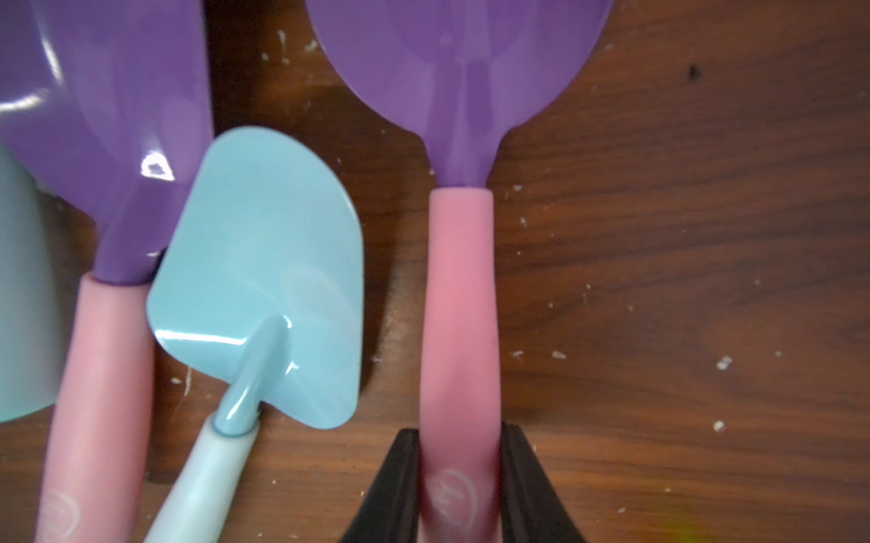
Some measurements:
Looking down the gripper's axis, how far ahead of the tips is the purple shovel located at (x=107, y=106)?
=> approx. 1.4 inches
I need to line up with the purple shovel located at (x=107, y=106). How far sideways?
=> left: 4.0 inches
To aim straight at the purple shovel located at (x=107, y=106), how far up or down in the gripper frame should the gripper travel?
=> up: 3.5 inches
